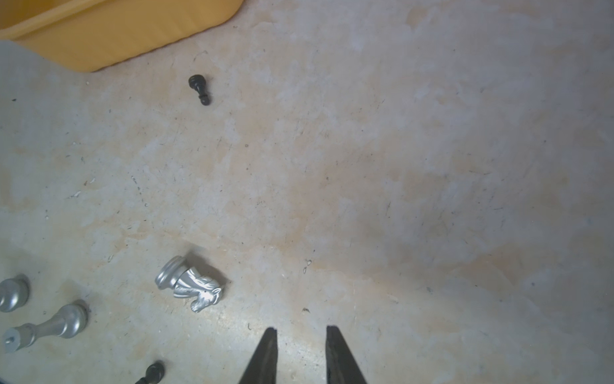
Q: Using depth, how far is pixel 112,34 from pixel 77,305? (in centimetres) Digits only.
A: 23.7
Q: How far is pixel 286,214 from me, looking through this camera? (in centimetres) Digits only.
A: 19.5
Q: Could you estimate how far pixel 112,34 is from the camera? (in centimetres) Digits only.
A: 20.1
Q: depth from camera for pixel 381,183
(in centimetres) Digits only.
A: 18.7
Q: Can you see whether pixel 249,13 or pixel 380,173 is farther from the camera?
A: pixel 249,13
